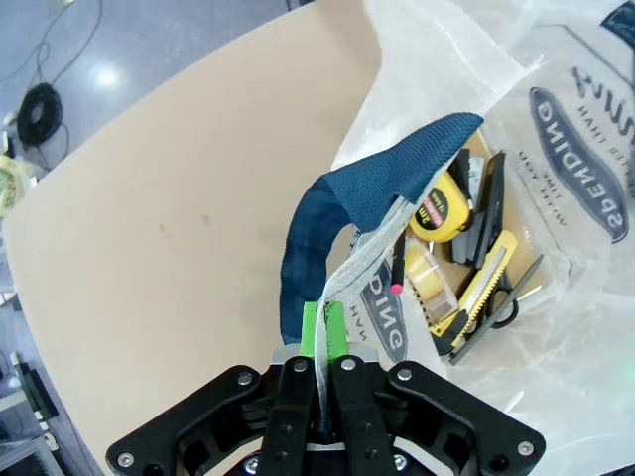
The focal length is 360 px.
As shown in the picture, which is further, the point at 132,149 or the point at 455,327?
the point at 132,149

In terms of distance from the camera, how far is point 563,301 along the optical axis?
0.32m

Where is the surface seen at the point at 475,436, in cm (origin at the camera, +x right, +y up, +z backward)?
(4.0, -4.8, -7.4)

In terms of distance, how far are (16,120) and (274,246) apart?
7.019ft

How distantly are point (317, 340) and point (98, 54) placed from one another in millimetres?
1950

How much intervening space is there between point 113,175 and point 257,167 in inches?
7.82

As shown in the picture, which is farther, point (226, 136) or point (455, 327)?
point (226, 136)

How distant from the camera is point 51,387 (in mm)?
1483

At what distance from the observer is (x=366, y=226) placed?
133 mm

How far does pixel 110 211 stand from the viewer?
40.8 centimetres

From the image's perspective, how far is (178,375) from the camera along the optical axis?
39.6cm

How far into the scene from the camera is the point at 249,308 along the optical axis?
0.38m

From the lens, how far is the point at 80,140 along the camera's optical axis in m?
1.41

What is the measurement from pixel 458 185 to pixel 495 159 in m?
0.06

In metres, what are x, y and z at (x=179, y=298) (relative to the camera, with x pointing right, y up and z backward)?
(-0.160, -0.066, -0.395)

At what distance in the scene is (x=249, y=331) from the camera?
38.4cm
